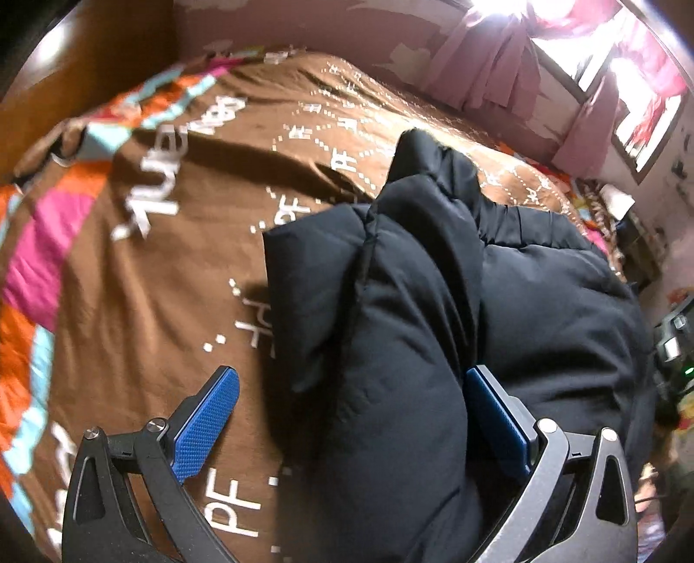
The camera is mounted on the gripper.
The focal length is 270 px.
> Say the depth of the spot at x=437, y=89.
about 70.6 centimetres
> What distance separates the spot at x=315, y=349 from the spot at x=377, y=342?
about 3.3 centimetres
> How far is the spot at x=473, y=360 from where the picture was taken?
about 11.1 centimetres
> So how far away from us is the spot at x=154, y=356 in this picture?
about 11.9 centimetres
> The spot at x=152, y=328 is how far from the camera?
about 13.3 centimetres
